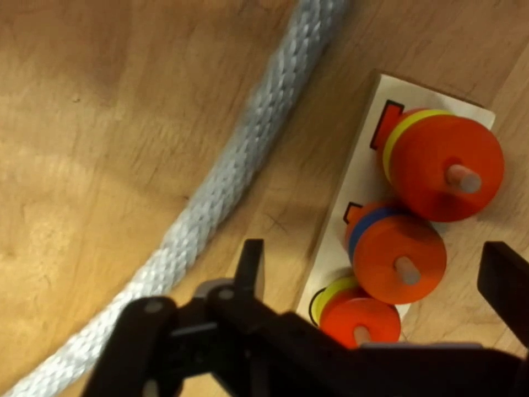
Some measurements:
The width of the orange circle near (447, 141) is 39 mm.
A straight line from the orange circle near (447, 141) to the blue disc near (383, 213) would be 43 mm long.
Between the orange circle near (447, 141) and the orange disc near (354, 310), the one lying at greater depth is the orange disc.
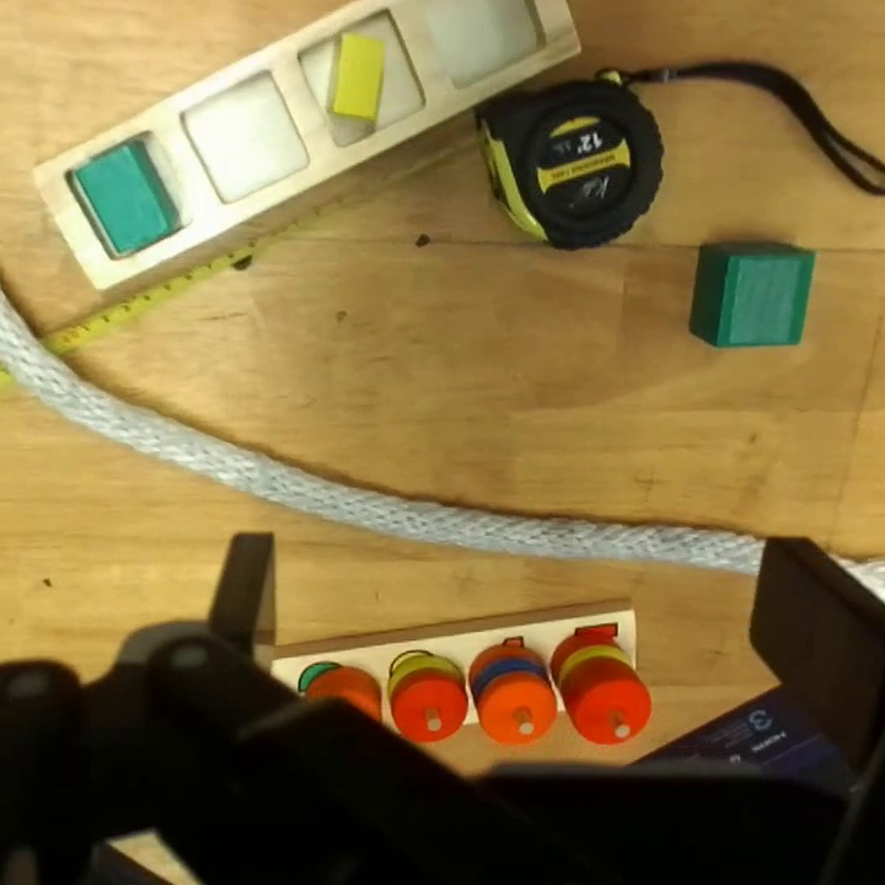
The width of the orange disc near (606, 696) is 36 mm.
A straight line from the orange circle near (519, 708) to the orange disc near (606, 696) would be 40 mm long.
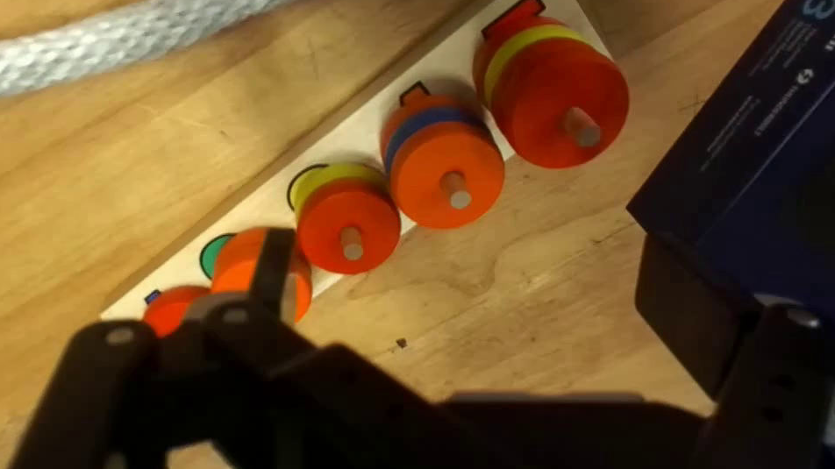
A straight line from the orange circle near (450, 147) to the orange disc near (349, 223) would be 46 mm long.
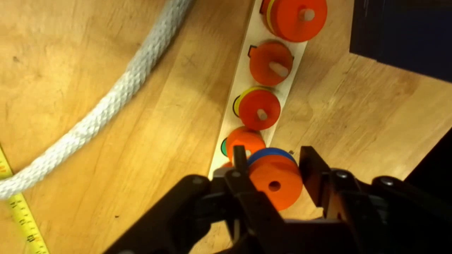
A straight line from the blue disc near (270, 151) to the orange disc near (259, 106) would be 63 mm long.
